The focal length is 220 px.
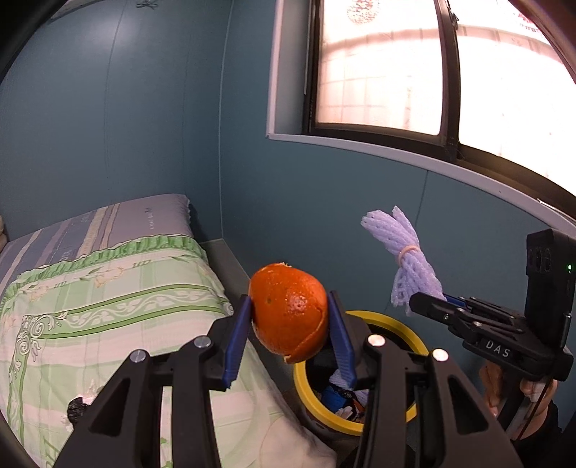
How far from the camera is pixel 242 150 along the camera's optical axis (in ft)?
3.62

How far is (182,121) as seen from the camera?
4.039 feet

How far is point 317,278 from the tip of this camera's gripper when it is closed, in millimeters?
611

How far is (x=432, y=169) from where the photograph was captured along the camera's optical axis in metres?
0.33

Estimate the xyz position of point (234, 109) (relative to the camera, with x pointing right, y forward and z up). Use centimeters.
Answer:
(-31.5, 110.3, 80.4)

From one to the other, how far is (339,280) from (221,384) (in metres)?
0.59

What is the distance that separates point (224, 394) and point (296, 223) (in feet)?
1.97

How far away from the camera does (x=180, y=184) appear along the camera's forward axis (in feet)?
4.73

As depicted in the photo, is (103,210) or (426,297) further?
(103,210)

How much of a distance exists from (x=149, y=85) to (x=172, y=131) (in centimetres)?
41.3

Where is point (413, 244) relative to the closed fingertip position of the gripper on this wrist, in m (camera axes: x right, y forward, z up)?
(0.122, 0.061, 0.036)

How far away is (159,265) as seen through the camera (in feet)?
1.86

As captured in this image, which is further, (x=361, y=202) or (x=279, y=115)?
(x=279, y=115)

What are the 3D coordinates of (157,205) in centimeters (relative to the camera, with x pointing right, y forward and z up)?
(-80.2, 117.4, 25.0)

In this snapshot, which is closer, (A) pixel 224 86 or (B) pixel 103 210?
(B) pixel 103 210

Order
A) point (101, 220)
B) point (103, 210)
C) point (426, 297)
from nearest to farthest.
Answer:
point (426, 297) → point (101, 220) → point (103, 210)

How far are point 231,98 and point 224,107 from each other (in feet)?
0.55

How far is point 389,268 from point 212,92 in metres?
1.57

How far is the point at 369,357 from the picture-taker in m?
0.07

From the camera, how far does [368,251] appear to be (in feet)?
1.69

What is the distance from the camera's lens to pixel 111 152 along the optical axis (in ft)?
3.45

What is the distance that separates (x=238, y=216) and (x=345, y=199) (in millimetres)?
926

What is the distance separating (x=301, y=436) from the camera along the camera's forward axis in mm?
259

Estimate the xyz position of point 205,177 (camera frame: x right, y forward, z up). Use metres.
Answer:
(-0.616, 1.518, 0.508)

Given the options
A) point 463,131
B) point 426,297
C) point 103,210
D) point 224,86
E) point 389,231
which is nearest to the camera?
point 426,297

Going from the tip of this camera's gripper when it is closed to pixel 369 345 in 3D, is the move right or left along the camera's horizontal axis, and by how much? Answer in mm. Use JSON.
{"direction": "right", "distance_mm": 31}

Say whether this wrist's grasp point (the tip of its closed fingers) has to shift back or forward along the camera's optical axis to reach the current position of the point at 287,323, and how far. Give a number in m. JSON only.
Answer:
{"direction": "back", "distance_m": 0.024}
